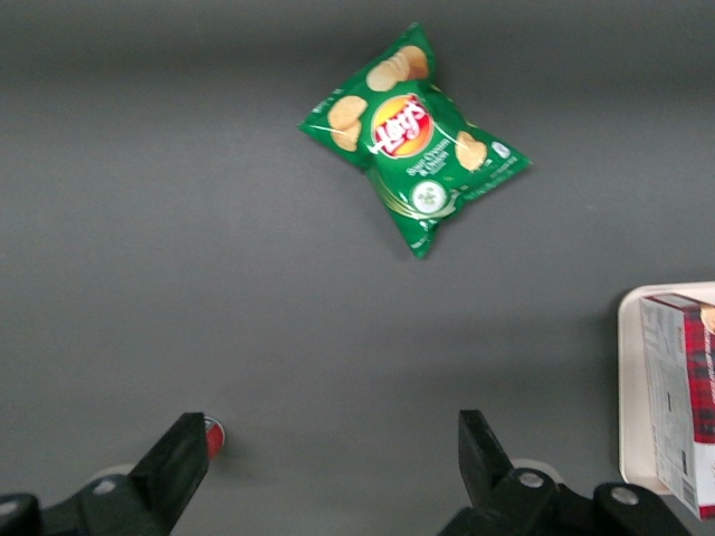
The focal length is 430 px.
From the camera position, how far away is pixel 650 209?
51.9cm

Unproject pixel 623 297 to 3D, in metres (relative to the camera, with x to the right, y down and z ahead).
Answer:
(0.326, 0.029, 0.534)

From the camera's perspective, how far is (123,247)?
543 millimetres

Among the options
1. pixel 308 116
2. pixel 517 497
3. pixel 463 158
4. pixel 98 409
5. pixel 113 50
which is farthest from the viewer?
pixel 98 409

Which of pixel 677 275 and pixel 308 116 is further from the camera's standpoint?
pixel 677 275

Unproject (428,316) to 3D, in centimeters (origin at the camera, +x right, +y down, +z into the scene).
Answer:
(8.5, 5.4, 54.5)

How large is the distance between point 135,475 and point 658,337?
1.858ft

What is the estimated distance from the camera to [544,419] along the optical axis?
55.4 cm

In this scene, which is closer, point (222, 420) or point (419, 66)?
point (419, 66)

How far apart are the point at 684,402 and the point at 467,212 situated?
0.317 metres

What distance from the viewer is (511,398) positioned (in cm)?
55.3

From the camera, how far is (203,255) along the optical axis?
54.2 cm

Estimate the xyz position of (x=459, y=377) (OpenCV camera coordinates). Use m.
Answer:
(0.126, 0.133, 0.552)

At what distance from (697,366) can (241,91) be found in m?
0.593

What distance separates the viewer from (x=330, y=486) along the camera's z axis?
0.576 m

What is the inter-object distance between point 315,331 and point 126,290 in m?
0.247

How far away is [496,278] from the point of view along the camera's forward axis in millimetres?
536

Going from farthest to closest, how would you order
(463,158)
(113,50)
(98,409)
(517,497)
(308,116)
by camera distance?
1. (98,409)
2. (113,50)
3. (308,116)
4. (463,158)
5. (517,497)

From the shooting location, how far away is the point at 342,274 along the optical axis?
0.541 m

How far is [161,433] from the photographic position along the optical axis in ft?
1.882

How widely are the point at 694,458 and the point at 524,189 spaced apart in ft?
1.142

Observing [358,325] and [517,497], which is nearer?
[517,497]

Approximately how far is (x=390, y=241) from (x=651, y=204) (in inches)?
12.50
